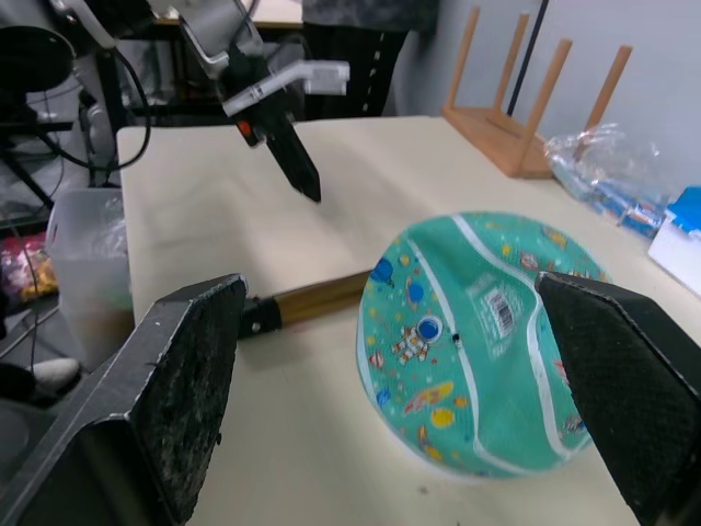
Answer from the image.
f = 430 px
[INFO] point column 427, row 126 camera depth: 824 millimeters
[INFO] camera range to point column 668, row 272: 502 millimeters
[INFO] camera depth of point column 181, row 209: 511 millimeters
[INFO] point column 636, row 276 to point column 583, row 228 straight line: 101 millimeters
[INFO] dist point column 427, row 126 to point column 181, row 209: 509 millimeters
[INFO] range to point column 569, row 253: 249 millimeters
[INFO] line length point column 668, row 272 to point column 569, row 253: 354 millimeters
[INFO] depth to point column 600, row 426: 79 millimeters
